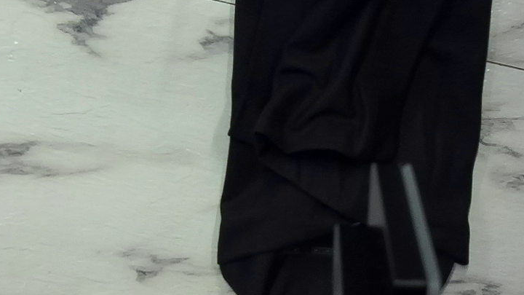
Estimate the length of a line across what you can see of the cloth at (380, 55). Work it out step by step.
True span ≈ 18.5 cm
Edge pixels: (233, 55), (485, 55)
Span in pixels = 485 - 233 = 252 px
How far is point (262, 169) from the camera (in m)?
0.547
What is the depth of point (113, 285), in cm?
56.4
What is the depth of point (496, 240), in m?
0.614
